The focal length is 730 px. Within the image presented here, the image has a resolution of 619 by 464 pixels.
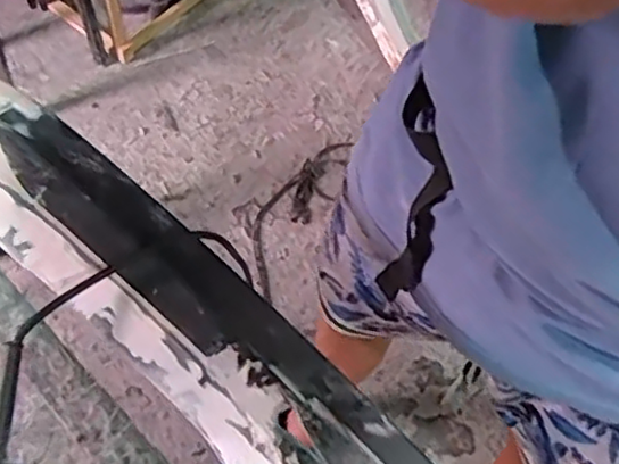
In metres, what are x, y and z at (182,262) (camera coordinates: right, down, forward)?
(-0.090, 0.021, 0.513)

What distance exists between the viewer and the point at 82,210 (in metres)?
0.518

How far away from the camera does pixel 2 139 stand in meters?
0.533

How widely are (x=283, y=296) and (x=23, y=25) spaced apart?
938 mm

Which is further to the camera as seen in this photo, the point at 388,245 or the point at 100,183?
the point at 388,245

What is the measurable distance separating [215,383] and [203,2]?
1.420 metres

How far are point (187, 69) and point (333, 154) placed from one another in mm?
405

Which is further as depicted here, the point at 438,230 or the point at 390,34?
the point at 390,34

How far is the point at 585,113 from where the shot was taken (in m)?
0.313

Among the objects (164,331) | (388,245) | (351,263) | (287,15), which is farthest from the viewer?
(287,15)

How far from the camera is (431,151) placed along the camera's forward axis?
0.459m

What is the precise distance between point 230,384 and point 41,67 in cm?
135.5

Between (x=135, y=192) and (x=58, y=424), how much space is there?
0.173 metres

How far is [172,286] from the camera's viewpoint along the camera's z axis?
1.644 feet

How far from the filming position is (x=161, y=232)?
1.702 feet

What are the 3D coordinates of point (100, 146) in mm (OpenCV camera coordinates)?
(-453, -186, 1534)

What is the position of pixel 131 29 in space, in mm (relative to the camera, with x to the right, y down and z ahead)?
(-412, -469, 1622)

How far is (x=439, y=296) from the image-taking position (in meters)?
0.572

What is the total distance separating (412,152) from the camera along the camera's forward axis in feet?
1.717

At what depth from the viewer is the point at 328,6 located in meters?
1.713

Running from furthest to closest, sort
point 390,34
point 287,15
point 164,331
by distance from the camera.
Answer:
1. point 287,15
2. point 390,34
3. point 164,331

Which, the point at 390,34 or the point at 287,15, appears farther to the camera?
the point at 287,15

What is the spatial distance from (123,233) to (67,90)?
1179mm
